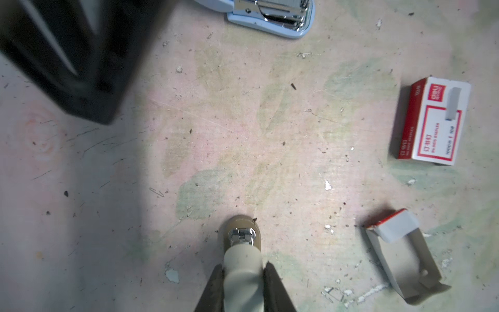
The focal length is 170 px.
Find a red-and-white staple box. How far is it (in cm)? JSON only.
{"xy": [432, 121], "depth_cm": 11.7}
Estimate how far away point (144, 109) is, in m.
0.130
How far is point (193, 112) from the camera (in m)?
0.130
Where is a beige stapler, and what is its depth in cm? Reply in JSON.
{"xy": [243, 251], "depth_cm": 9.6}
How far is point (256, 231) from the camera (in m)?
0.127
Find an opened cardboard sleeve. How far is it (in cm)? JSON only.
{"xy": [399, 253], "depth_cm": 12.9}
